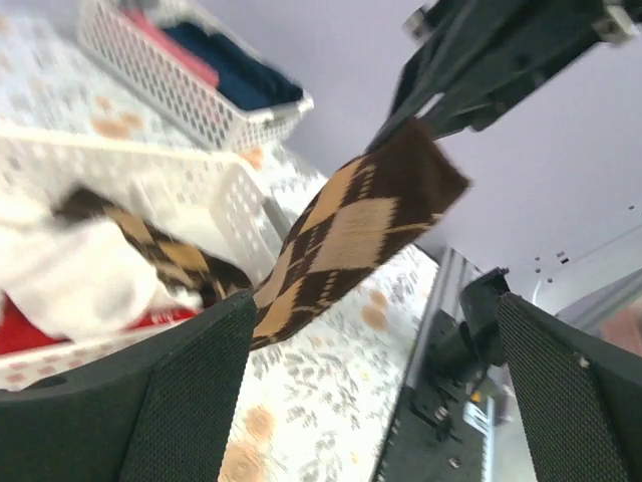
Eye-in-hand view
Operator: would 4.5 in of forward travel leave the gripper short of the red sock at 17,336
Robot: No.
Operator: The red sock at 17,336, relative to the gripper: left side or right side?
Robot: Left, as far as I can tell.
